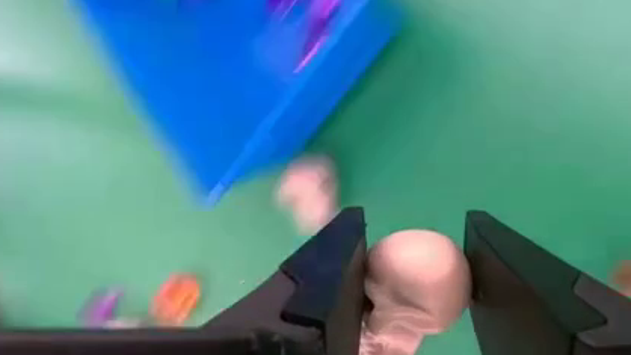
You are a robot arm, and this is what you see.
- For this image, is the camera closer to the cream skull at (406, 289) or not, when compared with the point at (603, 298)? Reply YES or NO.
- NO
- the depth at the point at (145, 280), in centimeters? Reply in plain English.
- The point at (145, 280) is at a depth of 32.6 centimeters.
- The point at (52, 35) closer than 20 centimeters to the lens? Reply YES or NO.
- NO
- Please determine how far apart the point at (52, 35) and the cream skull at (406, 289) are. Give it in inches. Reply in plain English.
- From the point at (52, 35) to the cream skull at (406, 289) it is 15.3 inches.
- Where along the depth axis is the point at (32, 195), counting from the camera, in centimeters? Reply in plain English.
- Relative to the camera, the point at (32, 195) sits at a depth of 40.9 centimeters.
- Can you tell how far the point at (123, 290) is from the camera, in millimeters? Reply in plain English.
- In this image, the depth of the point at (123, 290) is roughly 340 millimeters.
